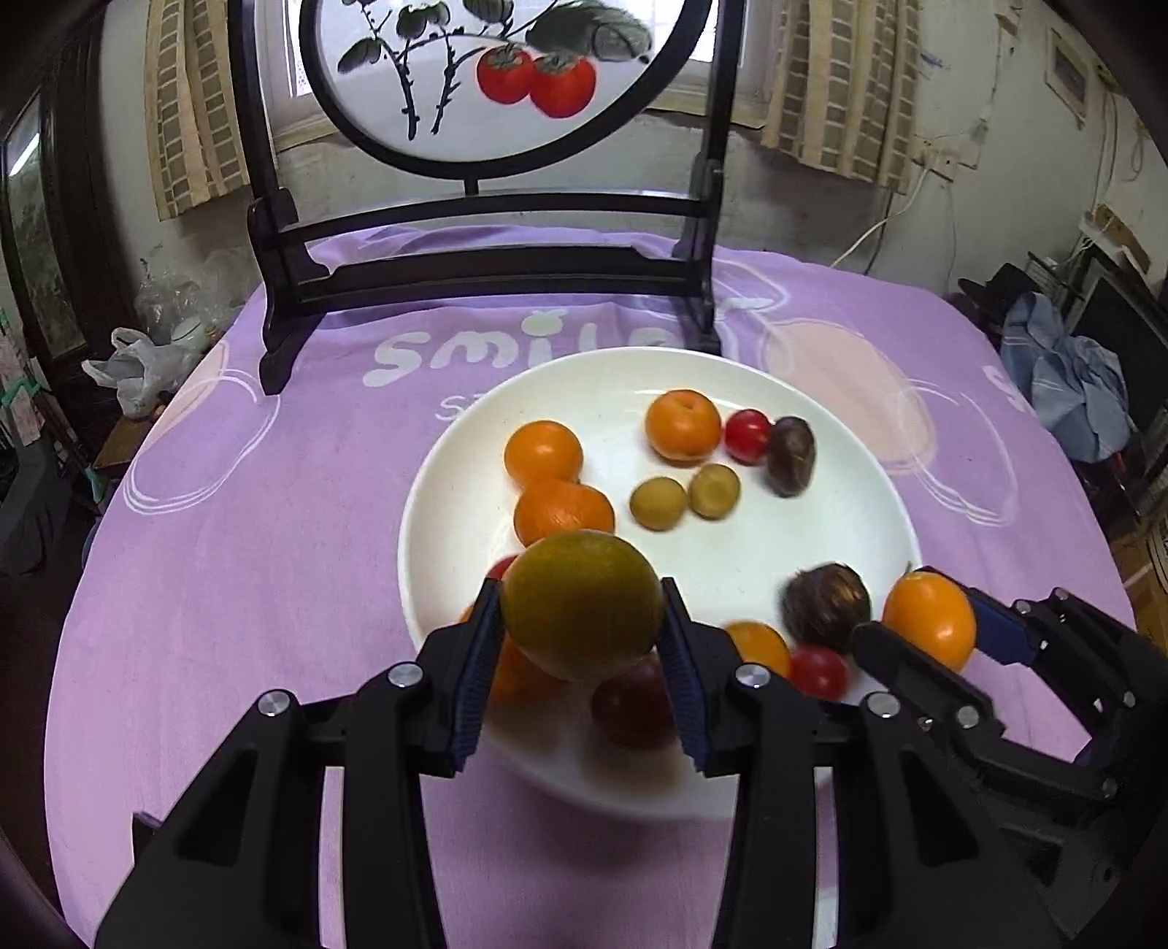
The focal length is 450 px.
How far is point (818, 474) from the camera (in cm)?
24.0
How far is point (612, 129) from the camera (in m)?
0.208
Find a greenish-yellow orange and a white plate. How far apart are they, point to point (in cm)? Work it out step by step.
Greenish-yellow orange: pixel (581, 614), depth ≈ 9.5 cm
White plate: pixel (875, 512), depth ≈ 21.0 cm
Difference in the image plane ≈ 16.6 cm
Depth difference = 21.0 - 9.5 = 11.5 cm
Straight-line distance = √(difference in the image plane² + depth difference²) = √(16.6² + 11.5²) = 20.2 cm
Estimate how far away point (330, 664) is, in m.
0.173
